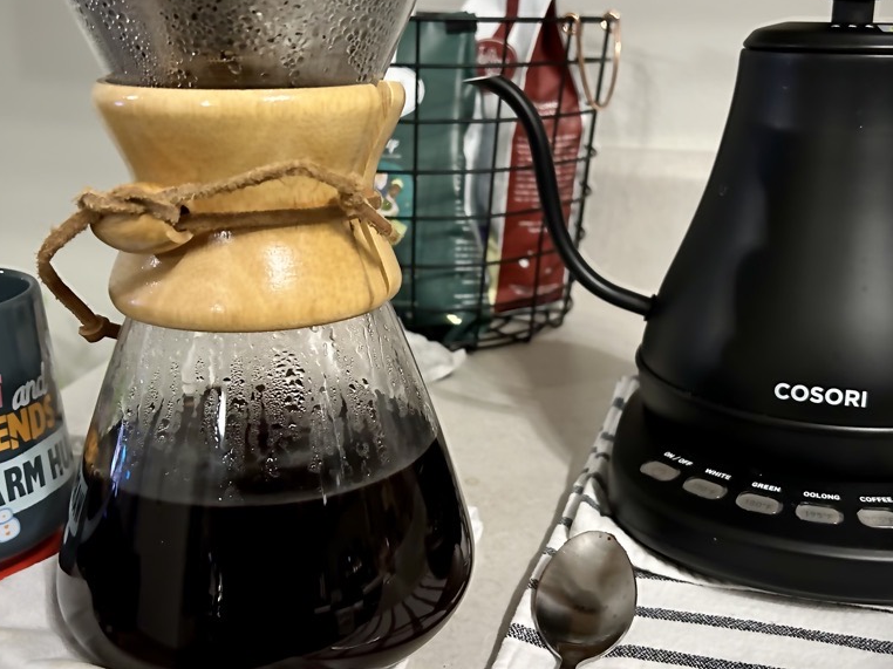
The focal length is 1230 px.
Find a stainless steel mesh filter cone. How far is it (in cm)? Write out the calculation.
Location: (239, 9)
Opposite edges: (68, 1), (406, 15)
Span in the image = √((406 - 68)² + (15 - 1)²) = 338 px
Actual span ≈ 10.1 cm
Depth = focal length × actual span / span in the image = 1230 × 10.1 / 338 = 36.8 cm
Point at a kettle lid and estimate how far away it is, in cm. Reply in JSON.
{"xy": [854, 11], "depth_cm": 45.6}
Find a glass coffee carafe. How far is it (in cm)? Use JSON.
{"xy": [252, 327], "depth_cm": 36.6}
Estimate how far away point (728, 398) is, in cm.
46.1
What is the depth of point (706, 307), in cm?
47.2
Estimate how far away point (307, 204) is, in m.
0.369
